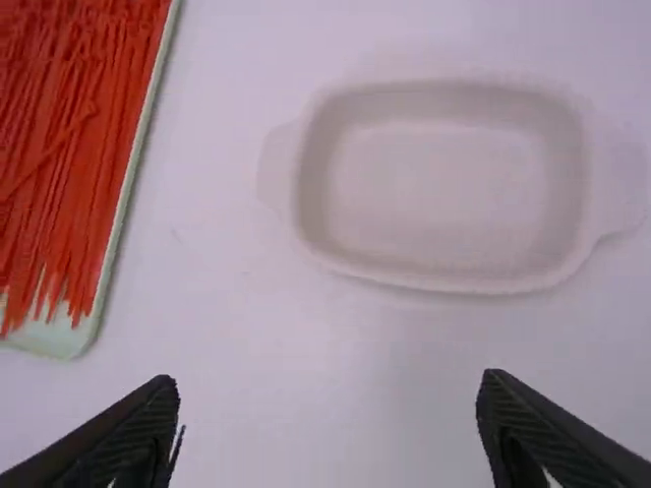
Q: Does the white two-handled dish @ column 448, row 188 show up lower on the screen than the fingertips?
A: No
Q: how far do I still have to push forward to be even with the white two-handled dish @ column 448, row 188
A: 0.211 metres
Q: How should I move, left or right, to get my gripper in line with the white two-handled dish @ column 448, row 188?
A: Right
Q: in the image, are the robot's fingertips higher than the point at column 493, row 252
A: No
